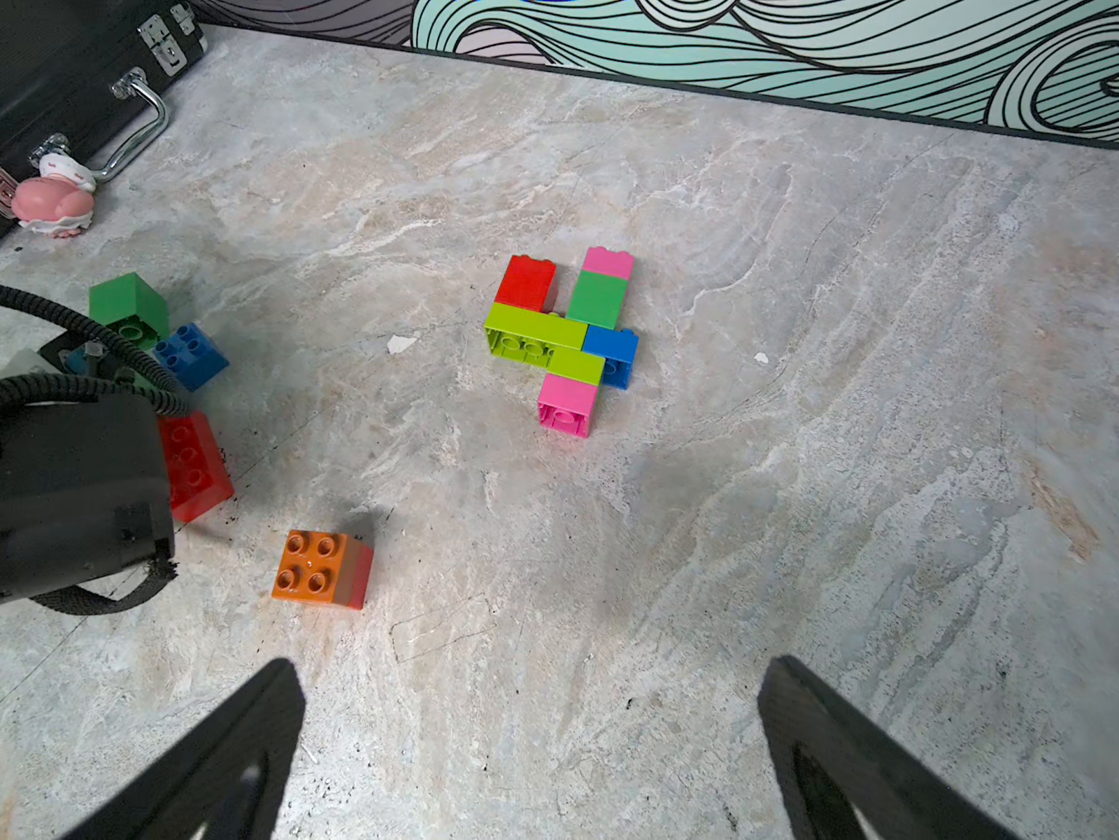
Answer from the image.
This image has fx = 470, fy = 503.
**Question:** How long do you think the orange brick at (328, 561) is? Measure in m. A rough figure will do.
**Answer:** approx. 0.05 m

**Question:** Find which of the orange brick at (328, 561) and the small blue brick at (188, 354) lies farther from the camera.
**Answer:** the small blue brick

